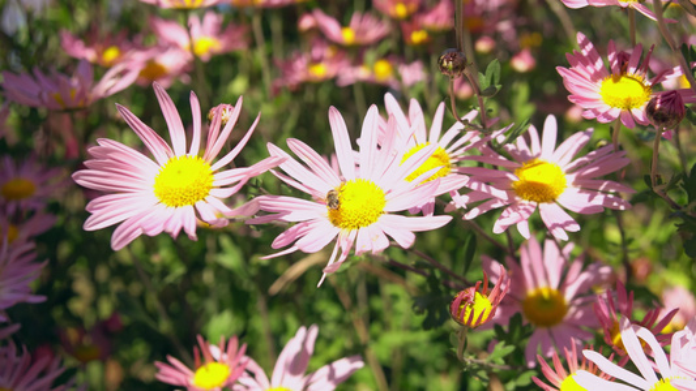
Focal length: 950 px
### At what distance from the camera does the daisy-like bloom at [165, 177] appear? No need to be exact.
31 cm

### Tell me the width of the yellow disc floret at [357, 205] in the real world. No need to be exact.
2 cm

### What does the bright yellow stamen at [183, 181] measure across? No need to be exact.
2 cm

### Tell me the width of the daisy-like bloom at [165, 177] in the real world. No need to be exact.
6 cm

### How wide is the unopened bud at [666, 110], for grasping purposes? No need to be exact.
1 cm

